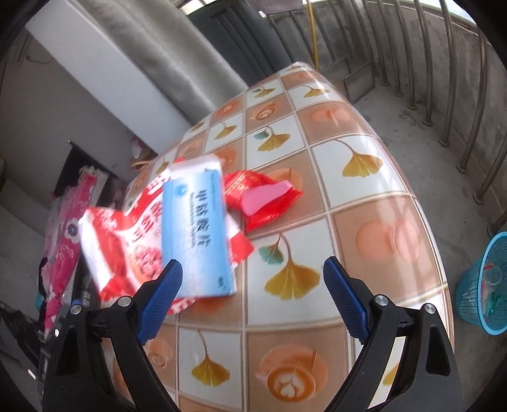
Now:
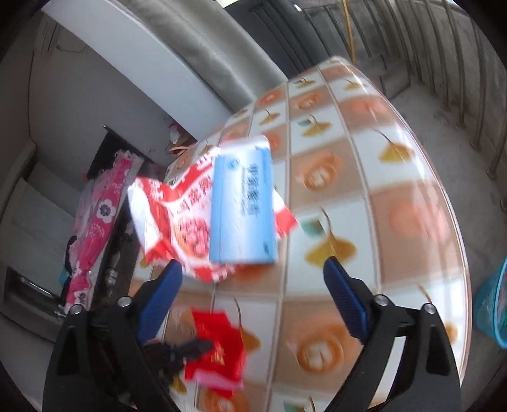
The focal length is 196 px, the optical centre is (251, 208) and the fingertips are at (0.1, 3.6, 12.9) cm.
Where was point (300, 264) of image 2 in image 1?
[260, 295]
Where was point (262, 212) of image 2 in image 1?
[213, 242]
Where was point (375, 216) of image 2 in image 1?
[338, 236]
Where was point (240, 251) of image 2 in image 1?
[193, 285]
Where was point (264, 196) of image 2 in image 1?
[214, 224]
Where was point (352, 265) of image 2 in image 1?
[315, 293]
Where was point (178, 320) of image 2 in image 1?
[148, 349]
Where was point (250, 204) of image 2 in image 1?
[200, 234]
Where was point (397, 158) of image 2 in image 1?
[362, 170]
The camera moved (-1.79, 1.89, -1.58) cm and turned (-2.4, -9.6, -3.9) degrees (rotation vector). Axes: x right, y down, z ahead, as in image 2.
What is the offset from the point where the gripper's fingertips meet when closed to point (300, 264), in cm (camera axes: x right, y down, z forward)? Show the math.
Match in image 1: (260, 295)
Lens distortion: too large to triangulate
Depth: about 19.1 cm
Right of the camera: about 5.0 cm
Down from the camera: about 5.8 cm
From the fingertips = (right, down, depth) - fingertips = (5.0, 5.8, 19.1) - (0.1, 3.6, 12.9) = (4.9, 2.2, 6.2) cm
Would the fingertips close on that exact spot? no
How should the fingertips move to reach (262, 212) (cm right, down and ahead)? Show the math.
Match in image 1: (213, 242)
Lens distortion: small
Without the rotation = (213, 242) rotated by (2.4, 9.6, 3.9) degrees = (245, 232)
Parallax in y = 232 - 212 = 20 px
Pixels from centre = 232 - 208 = 24 px
Depth = (focal length * move down - pixels from centre * move ahead) / parallax = (196 * 1.89 - 24 * (-1.58)) / 20 = (370.44 - (-37.92)) / 20 = 408.36 / 20 = 20.4 cm
Right of the camera = (x - centre x) * depth / focal length = (262 - 251) * 20.4 / 196 = 1.1 cm
Down from the camera = (y - centre y) * depth / focal length = (212 - 208) * 20.4 / 196 = 0.4 cm
From the fingertips = (right, down, depth) - fingertips = (1.1, 0.4, 20.4) - (0.1, 3.6, 12.9) = (1.0, -3.2, 7.5) cm
Would the fingertips close on that exact spot? no
